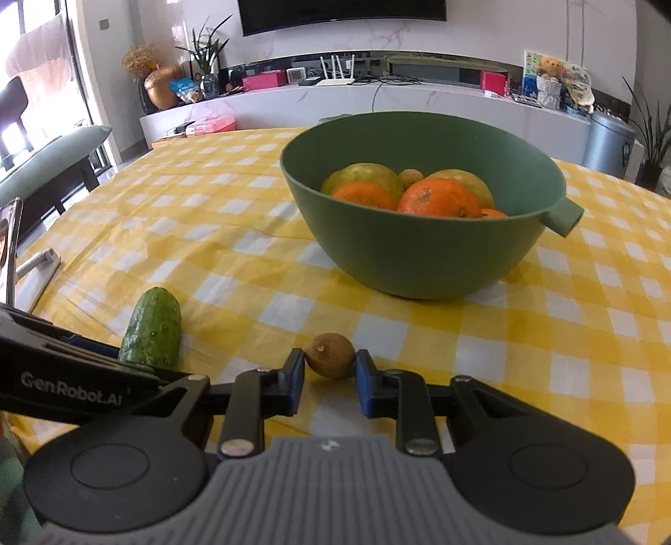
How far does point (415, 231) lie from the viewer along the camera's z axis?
132mm

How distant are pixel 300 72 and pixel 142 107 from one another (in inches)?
58.80

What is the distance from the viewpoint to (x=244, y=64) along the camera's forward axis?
170.3cm

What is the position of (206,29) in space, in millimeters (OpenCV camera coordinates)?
(-849, -1732, 1502)

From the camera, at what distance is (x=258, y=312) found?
0.670 feet

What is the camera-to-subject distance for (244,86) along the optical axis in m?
1.73

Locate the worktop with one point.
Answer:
[209, 234]

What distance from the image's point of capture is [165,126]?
6.341ft

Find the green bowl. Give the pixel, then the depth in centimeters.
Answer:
[419,251], 14.3 centimeters

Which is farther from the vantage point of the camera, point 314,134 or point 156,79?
point 156,79

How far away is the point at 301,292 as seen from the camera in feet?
0.70

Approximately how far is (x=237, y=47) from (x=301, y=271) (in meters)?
2.17

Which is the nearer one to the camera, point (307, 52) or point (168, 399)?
point (168, 399)

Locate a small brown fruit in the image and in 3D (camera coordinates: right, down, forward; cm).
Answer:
[329,355], at (0.0, 3.3, 14.0)

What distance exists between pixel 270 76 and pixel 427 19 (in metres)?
0.99

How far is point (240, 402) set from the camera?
77 mm

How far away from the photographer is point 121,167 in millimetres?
2023

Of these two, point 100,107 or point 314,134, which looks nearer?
point 314,134

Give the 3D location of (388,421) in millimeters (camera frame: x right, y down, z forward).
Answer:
(28, 69, 143)

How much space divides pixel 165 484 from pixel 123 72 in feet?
9.73
